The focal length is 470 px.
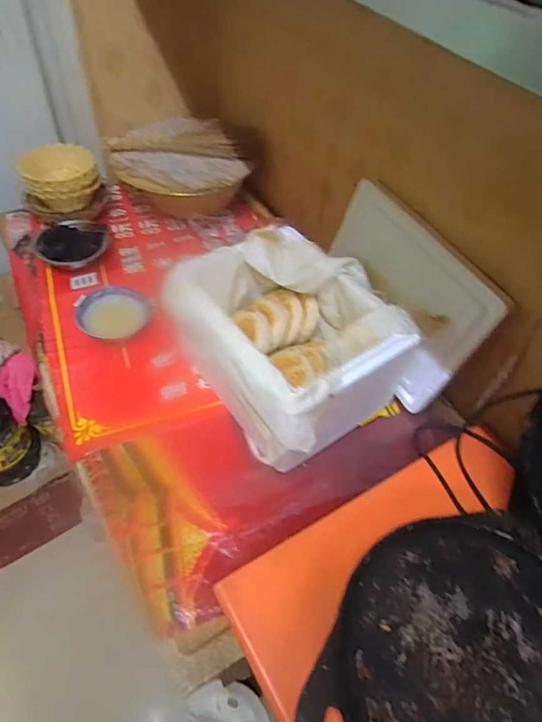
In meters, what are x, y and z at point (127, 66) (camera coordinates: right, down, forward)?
(-0.352, -0.725, 1.155)

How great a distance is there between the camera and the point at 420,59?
75.9 cm

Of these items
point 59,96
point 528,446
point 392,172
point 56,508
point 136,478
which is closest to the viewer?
point 528,446

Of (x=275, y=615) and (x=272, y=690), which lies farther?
(x=275, y=615)

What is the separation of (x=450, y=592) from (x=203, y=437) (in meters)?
0.468

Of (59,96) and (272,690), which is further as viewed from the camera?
(59,96)

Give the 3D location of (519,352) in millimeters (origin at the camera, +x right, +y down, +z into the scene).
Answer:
(408, -14, 772)

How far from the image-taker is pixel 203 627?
671 millimetres

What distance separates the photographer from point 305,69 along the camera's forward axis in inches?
38.07

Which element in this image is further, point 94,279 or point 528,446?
point 94,279

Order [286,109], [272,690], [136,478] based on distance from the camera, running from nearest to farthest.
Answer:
[272,690] < [136,478] < [286,109]

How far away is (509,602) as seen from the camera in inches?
25.57

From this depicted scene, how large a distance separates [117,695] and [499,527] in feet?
3.268

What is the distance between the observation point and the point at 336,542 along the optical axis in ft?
2.522

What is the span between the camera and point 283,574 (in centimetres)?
72.1

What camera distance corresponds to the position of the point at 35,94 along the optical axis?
1193mm

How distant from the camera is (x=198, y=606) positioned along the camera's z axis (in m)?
0.682

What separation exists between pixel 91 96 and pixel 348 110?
0.702m

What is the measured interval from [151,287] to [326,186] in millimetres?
461

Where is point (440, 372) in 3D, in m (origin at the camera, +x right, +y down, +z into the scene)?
(0.306, 0.021, 0.849)

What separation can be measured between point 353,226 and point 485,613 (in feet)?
2.234

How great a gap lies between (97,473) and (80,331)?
33.4 cm

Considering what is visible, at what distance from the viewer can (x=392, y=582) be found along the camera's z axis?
65.0 centimetres
